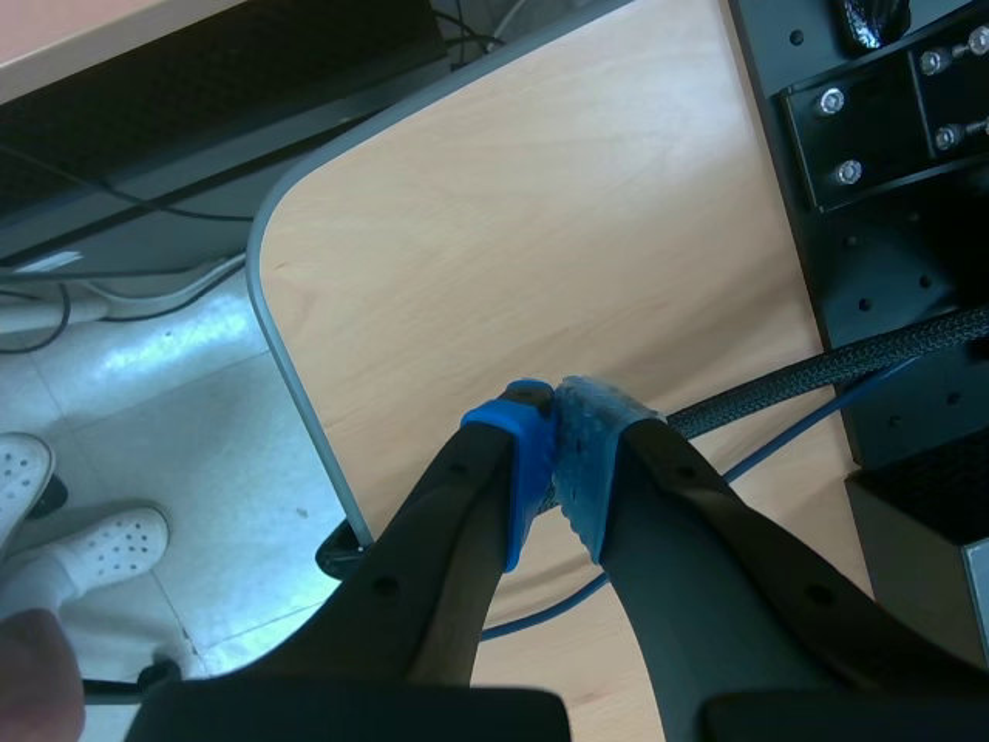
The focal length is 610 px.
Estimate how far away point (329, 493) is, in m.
0.999
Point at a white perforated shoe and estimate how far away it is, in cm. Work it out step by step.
Pixel: (93, 549)
Opposite edges: (96, 524), (118, 582)
Size in the image = sqrt((118 - 96)^2 + (582 - 524)^2) = 62 px
Real size ≈ 9.8 cm
Distance from the camera = focal length * real size / size in the image = 610 * 9.8 / 62 = 96.4 cm
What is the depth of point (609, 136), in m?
0.262
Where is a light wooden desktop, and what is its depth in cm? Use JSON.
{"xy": [541, 203], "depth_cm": 26.6}
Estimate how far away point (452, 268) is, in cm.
27.0
